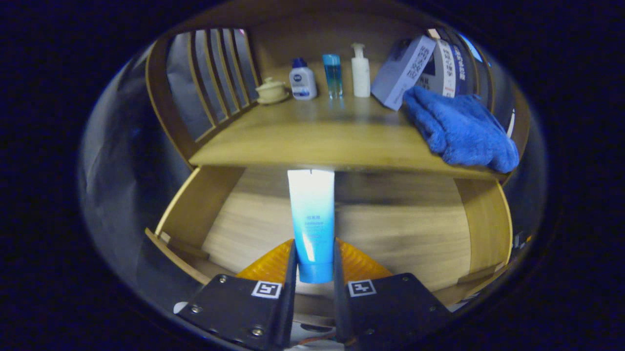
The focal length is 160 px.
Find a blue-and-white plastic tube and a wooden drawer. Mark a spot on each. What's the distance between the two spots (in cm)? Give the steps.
Blue-and-white plastic tube: pixel (311, 219), depth ≈ 12.4 cm
Wooden drawer: pixel (341, 229), depth ≈ 22.7 cm
Offset across the image ≈ 6.2 cm
Depth offset = 22.7 − 12.4 = 10.3 cm
Straight-line distance = √(offset across the image² + depth offset²) = √(6.2² + 10.3²) = 12.0 cm
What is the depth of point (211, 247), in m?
0.220
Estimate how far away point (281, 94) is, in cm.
33.7
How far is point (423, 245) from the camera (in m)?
0.181
